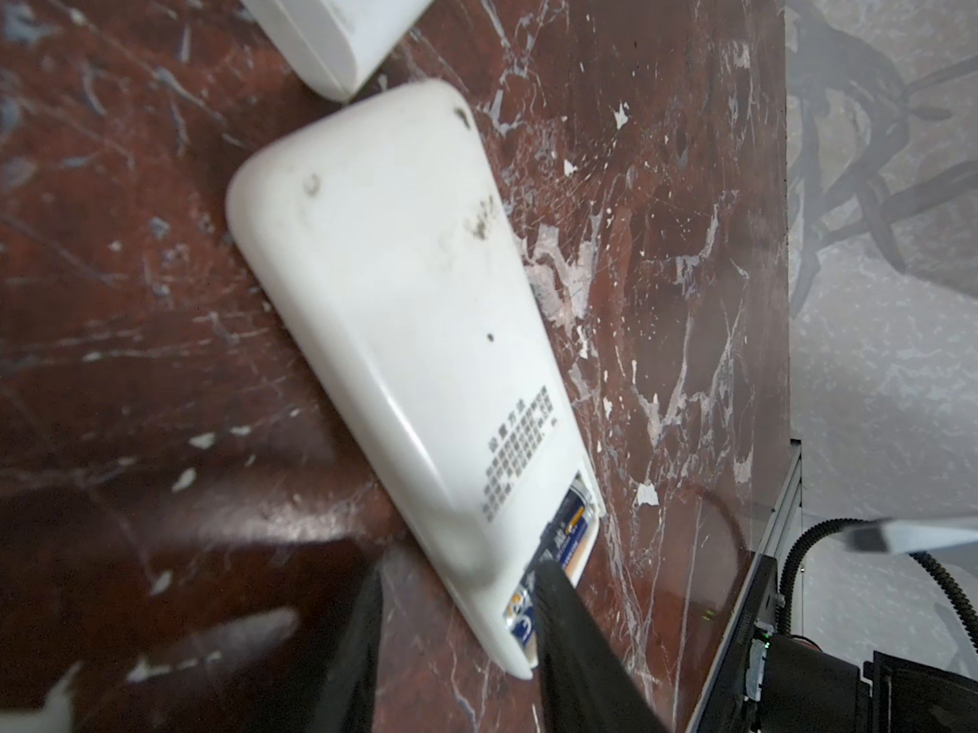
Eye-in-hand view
(1) The batteries is the target. Which way does the remote control have to move in the image to reach it, right or left?
Solution: Right
(2) Which direction in the image, down or up, should the remote control be moved toward the batteries?
Solution: Down
(3) Does 1 centimeter of forward motion undershoot the batteries, in terms of where the gripper's fingertips end up? Reply YES or NO.
Solution: YES
